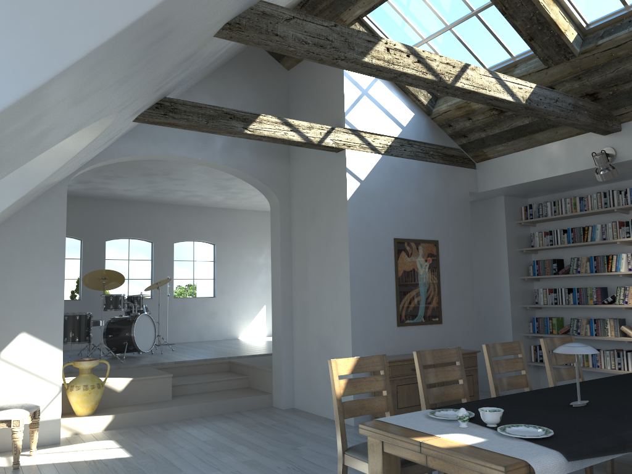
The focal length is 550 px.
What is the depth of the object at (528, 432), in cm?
259.2
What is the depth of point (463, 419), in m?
2.737
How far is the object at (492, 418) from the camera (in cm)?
276.8
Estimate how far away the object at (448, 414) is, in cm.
299.1
